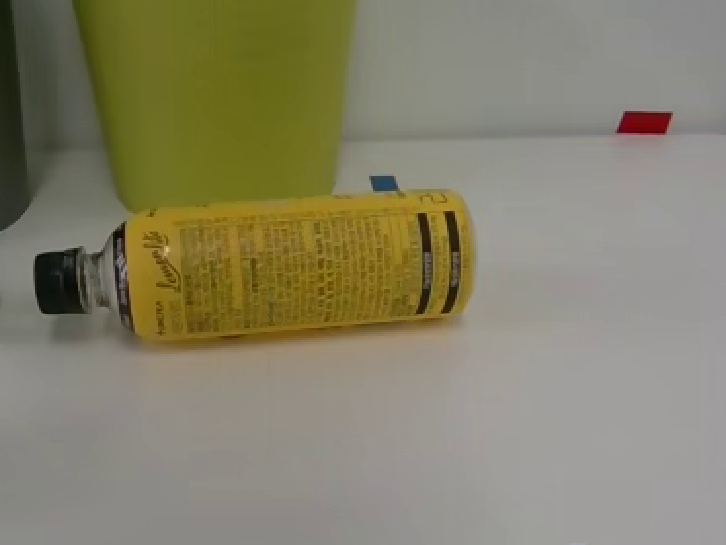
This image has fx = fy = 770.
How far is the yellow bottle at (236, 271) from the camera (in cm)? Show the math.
Actual span ≈ 20.2 cm
Edges: (36, 288), (472, 253)
Span in the image = √((472 − 36)² + (288 − 253)²) = 437 px
Depth = focal length × actual span / span in the image = 770 × 20.2 / 437 = 35.6 cm
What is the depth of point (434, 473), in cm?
30.0
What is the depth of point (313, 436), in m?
0.32
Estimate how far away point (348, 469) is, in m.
0.30
